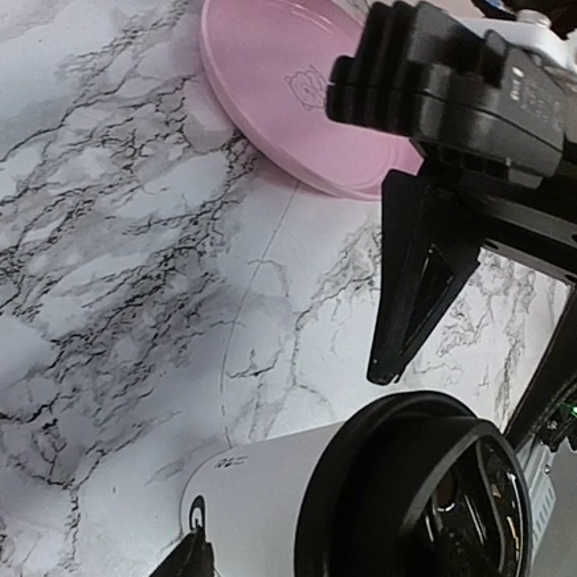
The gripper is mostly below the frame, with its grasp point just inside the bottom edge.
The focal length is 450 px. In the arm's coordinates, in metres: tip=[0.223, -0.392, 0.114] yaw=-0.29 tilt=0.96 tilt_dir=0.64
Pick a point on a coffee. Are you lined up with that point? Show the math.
Coffee: pixel (271, 526)
Going straight down, the gripper lands at: (320, 554)
Offset right in the picture ≈ 0.002 m
Offset up in the picture ≈ 0.004 m
Picture right, in the arm's axes = (cos(yaw), sin(yaw)) = (cos(-0.29), sin(-0.29)) = (0.958, -0.286)
Picture up, in the arm's axes = (-sin(yaw), cos(yaw)) = (0.286, 0.958)
Move = offset right · picture right + offset up · picture up = 0.002 · (0.958, -0.286) + 0.004 · (0.286, 0.958) = (0.003, 0.003) m
New position = tip + move = (0.223, -0.392) + (0.003, 0.003) = (0.226, -0.389) m
Length of the move = √(0.003² + 0.003²) = 0.004 m
Lined up (within 0.02 m)? 0.004 < 0.02, so yes
